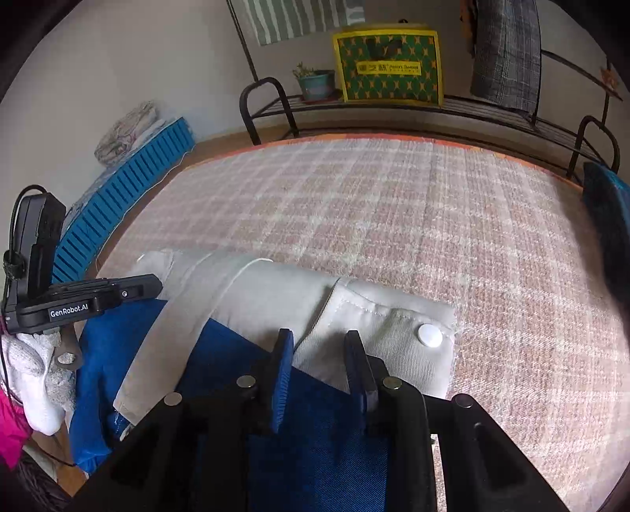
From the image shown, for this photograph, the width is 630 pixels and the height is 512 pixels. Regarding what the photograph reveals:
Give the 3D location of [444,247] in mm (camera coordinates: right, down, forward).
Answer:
(104, -21, 178)

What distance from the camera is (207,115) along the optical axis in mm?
1364

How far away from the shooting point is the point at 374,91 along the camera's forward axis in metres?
0.600

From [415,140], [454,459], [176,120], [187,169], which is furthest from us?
[176,120]

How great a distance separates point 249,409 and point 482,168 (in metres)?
0.324

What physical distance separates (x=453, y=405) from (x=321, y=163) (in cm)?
30.2

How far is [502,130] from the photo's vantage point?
70.6 cm

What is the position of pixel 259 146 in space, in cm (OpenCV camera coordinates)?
(-10.8, -23.7, 40.2)

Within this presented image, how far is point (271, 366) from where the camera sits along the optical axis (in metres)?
0.086

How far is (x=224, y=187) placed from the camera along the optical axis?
0.332m

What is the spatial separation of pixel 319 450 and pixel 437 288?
0.131 meters

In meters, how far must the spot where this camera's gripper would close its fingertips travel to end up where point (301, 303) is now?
0.023

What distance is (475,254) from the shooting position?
0.167m

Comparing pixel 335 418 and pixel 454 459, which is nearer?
pixel 454 459

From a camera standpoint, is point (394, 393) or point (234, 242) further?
point (234, 242)

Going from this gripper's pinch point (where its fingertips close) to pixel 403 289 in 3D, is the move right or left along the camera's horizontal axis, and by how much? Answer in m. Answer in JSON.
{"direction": "right", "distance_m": 0.061}

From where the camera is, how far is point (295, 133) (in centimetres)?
109.1

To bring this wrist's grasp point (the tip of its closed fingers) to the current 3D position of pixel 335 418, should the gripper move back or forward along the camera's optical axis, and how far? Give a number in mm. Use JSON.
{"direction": "back", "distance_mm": 34}

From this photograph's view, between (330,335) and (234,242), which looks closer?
(330,335)

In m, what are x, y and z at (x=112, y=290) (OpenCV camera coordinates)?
(-0.169, 0.014, 0.147)

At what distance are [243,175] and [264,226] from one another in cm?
14.7

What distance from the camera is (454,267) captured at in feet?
0.546

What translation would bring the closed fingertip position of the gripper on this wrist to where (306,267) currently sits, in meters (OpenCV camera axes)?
(-0.010, -0.041, 0.072)

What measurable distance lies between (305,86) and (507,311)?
3.048 feet

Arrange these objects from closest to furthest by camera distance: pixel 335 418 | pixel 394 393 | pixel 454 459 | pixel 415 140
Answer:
pixel 454 459 < pixel 394 393 < pixel 335 418 < pixel 415 140

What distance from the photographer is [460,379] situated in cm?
12.2

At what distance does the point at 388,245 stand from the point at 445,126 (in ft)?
3.503
